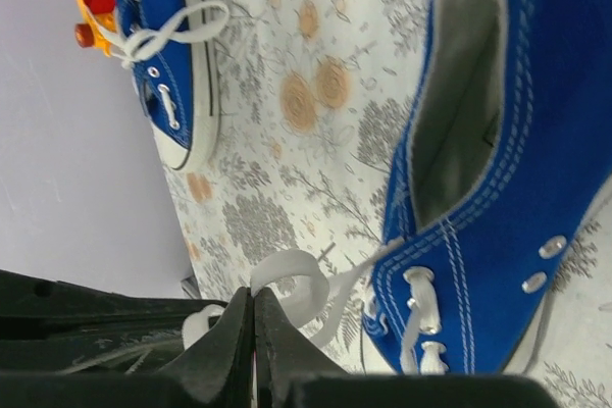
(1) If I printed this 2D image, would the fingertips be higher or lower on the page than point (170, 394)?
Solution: higher
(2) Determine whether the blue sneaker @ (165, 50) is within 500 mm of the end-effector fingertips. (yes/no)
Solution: yes
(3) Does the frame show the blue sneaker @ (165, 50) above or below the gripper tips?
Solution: above
